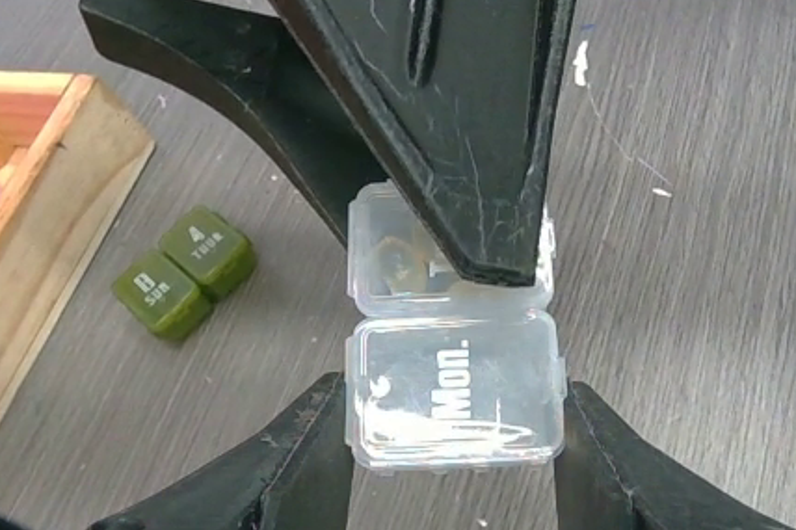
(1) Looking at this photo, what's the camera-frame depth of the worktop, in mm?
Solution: 294 millimeters or so.
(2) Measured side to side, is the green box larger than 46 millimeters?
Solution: no
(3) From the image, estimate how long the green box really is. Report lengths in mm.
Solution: My estimate is 43 millimeters.
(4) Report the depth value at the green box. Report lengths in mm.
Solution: 324 millimeters from the camera.
